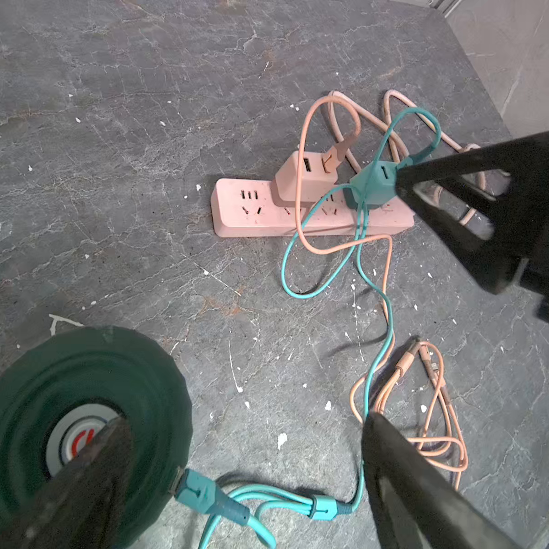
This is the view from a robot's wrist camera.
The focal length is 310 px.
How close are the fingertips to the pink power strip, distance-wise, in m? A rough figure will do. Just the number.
0.20
